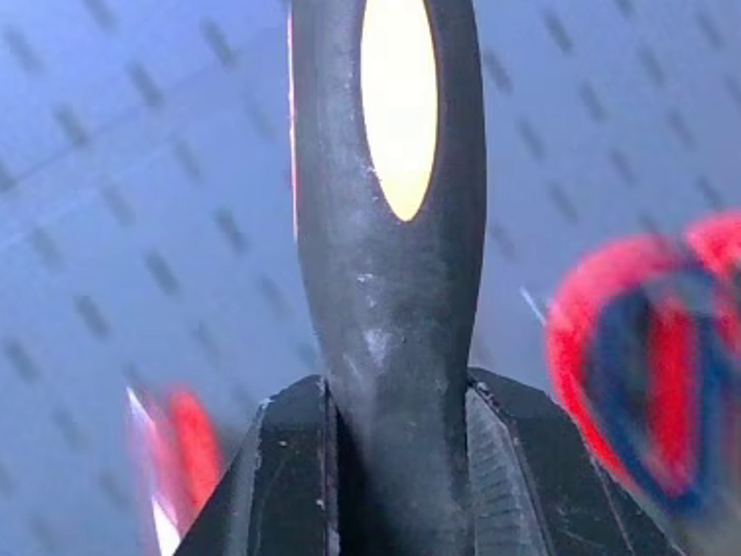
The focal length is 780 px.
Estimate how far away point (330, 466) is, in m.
0.078
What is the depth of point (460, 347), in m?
0.095
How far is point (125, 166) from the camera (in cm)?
25.1
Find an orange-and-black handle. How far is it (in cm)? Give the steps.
Position in the image: (389, 150)
Edge pixels: (296, 231), (483, 225)
Size in pixels = √((483 - 296)² + (231 - 225)²) = 187 px
True size ≈ 2.4 cm
Depth = focal length × true size / size in pixels = 780 × 2.4 / 187 = 10.0 cm
